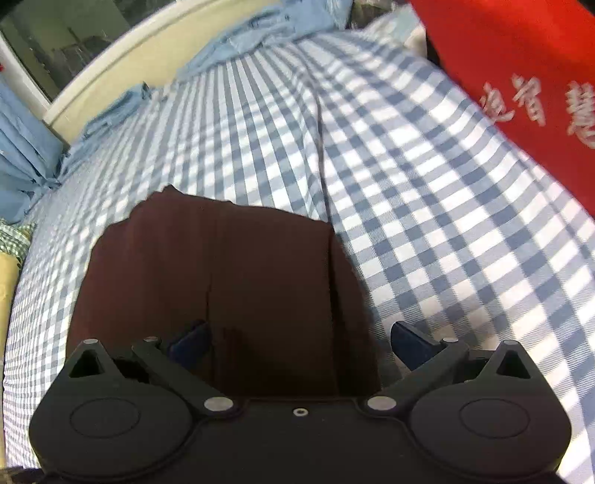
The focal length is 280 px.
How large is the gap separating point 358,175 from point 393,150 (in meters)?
0.051

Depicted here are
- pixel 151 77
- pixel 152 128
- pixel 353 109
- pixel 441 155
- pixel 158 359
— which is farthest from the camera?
pixel 151 77

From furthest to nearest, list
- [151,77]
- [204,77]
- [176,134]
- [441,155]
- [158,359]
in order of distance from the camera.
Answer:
[151,77] > [204,77] > [176,134] > [441,155] > [158,359]

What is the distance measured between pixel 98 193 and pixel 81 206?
0.257 feet

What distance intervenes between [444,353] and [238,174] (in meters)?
0.325

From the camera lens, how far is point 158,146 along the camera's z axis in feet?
1.658

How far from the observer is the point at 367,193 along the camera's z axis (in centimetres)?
25.7

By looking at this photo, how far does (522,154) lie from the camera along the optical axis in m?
0.202

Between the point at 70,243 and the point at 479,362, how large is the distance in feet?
2.288

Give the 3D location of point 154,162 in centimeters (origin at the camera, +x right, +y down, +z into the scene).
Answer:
(-28.5, -18.3, 46.6)

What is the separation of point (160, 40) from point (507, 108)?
114.1 centimetres

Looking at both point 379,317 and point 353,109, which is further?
point 353,109

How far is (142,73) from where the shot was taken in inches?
31.49

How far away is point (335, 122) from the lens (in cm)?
33.3

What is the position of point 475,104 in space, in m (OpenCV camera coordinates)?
(0.191, -0.168, 0.228)

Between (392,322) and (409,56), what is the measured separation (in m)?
0.390

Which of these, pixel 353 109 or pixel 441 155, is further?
pixel 353 109

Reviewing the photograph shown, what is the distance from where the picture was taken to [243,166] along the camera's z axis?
348 mm

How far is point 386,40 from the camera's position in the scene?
1.264 feet

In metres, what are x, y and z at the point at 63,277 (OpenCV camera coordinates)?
(-0.485, 0.042, 0.411)

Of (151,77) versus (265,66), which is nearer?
(265,66)

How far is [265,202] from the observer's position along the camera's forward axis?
0.298m

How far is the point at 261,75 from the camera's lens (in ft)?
1.701
